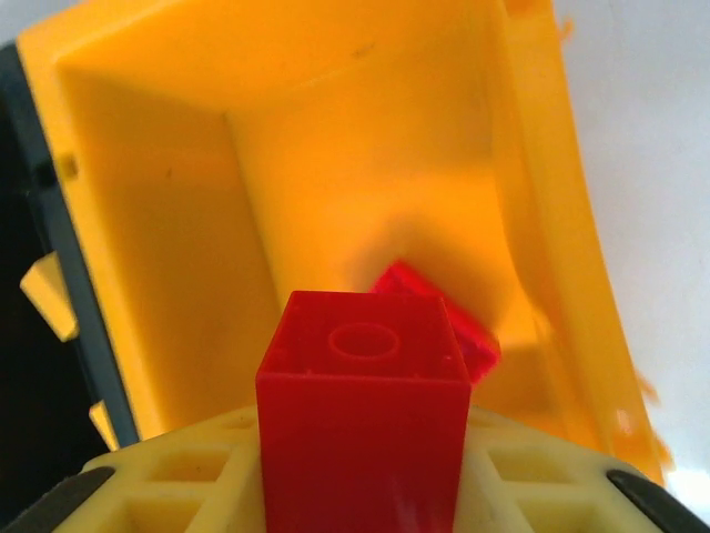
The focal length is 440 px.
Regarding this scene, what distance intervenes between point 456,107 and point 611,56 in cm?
5.1

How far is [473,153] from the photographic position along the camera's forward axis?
15.4cm

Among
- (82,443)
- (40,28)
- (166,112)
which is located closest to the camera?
(40,28)

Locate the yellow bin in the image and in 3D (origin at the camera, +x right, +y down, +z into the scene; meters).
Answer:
(334, 167), at (-0.007, -0.038, 0.168)

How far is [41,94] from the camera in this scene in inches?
4.29

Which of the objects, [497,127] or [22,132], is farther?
[497,127]

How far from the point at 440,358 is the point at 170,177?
10.7cm

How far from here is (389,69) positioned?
0.511 ft

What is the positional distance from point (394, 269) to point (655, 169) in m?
0.092

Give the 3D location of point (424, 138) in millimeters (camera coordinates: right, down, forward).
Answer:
(26, -46, 157)

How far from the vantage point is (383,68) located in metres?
0.156

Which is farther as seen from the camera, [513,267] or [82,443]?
[82,443]

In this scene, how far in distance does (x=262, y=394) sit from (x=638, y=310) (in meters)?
0.142

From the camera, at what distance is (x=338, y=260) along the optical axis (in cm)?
17.3

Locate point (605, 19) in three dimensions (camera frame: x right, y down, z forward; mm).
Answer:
(82, -80, 140)

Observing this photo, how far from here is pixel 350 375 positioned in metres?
0.064

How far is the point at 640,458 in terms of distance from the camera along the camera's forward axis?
0.281 ft

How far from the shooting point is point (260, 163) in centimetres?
17.4
